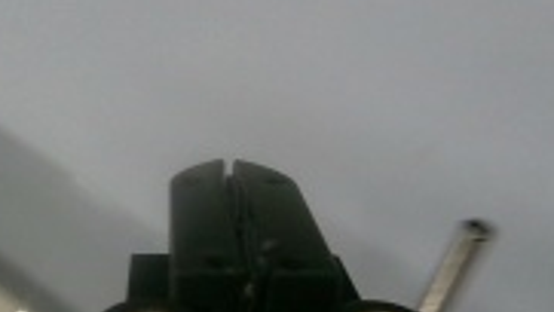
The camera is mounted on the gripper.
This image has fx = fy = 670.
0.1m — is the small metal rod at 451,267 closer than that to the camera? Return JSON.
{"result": false}
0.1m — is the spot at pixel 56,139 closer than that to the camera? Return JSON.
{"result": false}
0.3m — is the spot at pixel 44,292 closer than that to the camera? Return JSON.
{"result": true}
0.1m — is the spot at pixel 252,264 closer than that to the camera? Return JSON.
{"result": true}
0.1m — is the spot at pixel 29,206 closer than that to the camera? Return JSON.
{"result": false}
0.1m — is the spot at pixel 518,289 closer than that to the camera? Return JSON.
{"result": false}
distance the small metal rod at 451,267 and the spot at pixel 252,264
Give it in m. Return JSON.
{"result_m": 0.133}
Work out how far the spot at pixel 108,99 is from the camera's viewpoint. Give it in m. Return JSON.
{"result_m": 0.249}
